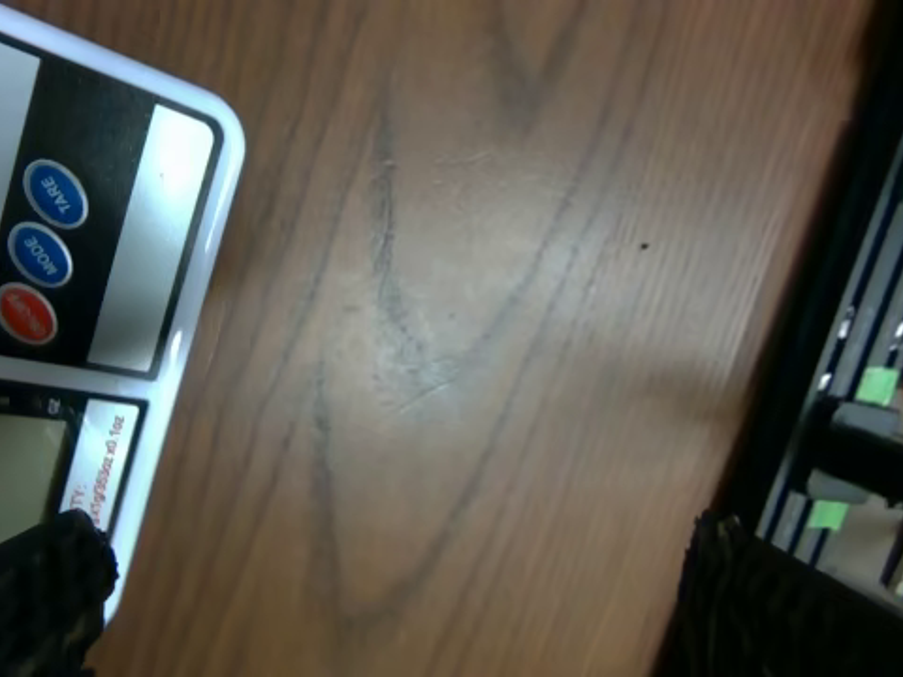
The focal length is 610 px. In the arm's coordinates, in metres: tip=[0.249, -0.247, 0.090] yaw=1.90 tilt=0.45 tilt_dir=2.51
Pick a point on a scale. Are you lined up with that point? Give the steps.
Scale: pixel (21, 166)
Going straight down, the gripper lands at: (277, 386)
Offset right in the picture ≈ -0.058 m
Offset up in the picture ≈ 0.061 m
Picture right, in the arm's axes = (cos(yaw), sin(yaw)) = (cos(1.90), sin(1.90)) = (-0.323, 0.946)
Picture up, in the arm's axes = (-sin(yaw), cos(yaw)) = (-0.946, -0.323)
Move = offset right × picture right + offset up × picture up = -0.058 × (-0.323, 0.946) + 0.061 × (-0.946, -0.323) = (-0.039, -0.075) m
Goal = tip + move = (0.249, -0.247) + (-0.039, -0.075) = (0.210, -0.322) m
Distance to move = √((-0.039)² + (-0.075)²) = 0.085 m
Lined up (within 0.02 m)? 0.085 ≥ 0.02, so no
